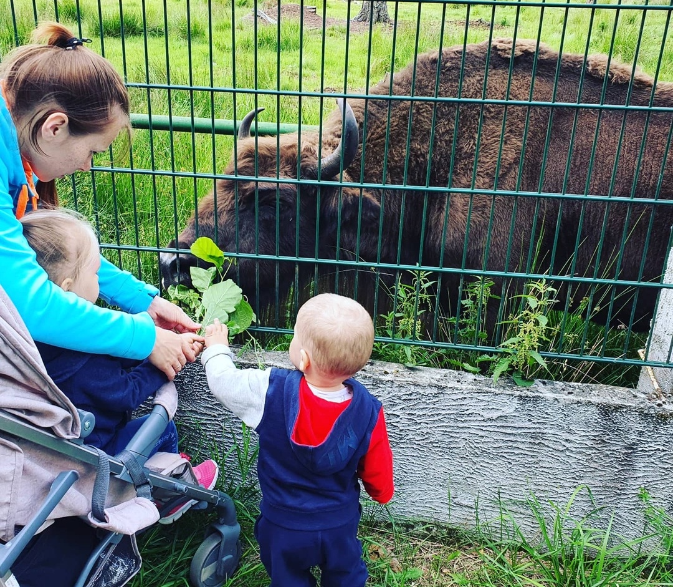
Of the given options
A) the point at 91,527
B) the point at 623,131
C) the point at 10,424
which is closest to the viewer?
the point at 10,424

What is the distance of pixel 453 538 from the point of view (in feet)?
11.0

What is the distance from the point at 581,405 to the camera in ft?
10.1

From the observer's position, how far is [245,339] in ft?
11.9

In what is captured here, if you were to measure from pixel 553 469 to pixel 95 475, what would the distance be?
204cm

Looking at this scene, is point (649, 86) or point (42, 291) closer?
point (42, 291)

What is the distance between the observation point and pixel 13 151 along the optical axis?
2221 millimetres

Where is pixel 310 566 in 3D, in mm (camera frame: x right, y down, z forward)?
(-94, 967, 2461)

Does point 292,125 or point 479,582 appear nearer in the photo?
point 479,582

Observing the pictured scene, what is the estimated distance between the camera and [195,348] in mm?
2586

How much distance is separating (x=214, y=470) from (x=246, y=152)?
2.35m

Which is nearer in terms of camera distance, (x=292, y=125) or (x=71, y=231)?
(x=71, y=231)

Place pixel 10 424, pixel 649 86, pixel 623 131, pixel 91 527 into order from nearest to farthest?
pixel 10 424
pixel 91 527
pixel 623 131
pixel 649 86

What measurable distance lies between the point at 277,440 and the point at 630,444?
1.72 meters

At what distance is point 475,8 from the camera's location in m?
10.4

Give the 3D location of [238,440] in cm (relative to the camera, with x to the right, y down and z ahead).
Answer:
(-47, 71, 333)

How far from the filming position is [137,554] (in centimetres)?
233

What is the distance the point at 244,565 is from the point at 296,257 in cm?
138

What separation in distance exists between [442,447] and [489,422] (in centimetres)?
25

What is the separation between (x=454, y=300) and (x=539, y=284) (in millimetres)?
1550

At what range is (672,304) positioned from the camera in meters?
3.23

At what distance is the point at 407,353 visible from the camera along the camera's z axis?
3.25 metres

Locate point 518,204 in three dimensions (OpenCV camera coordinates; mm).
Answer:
(1129, -554, 4316)
